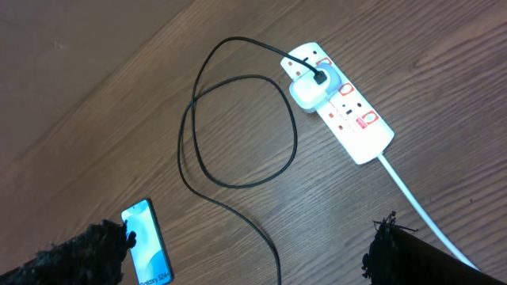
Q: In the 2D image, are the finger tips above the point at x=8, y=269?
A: Yes.
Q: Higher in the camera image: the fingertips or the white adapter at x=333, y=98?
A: In the camera image, the white adapter at x=333, y=98 appears higher than the fingertips.
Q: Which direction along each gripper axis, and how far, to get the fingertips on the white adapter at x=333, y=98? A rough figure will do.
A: Move 12 centimeters right, 3 centimeters down and 30 centimeters forward.
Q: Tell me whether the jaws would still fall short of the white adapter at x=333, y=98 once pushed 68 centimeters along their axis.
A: no
